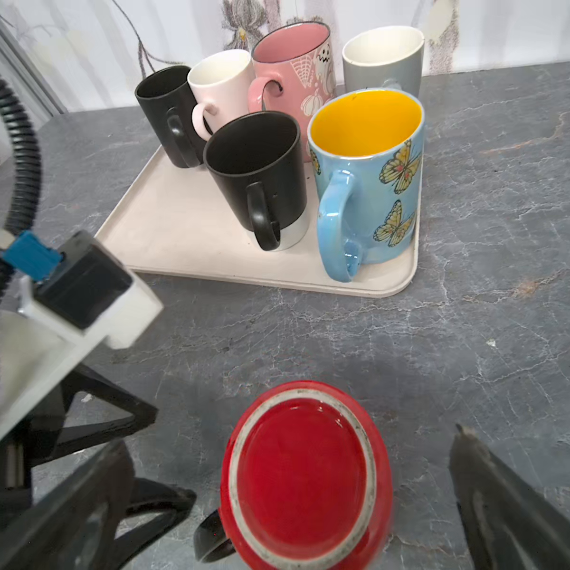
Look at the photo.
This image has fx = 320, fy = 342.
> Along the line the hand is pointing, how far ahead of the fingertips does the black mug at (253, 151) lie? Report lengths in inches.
11.1 in from the fingertips.
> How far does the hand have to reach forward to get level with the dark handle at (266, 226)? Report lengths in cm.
18.2 cm more.
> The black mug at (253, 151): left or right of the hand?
The answer is left.
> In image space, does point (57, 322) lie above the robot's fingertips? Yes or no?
Yes.
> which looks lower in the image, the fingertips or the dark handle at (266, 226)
The fingertips are lower in the image.
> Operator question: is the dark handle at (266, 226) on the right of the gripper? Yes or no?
no
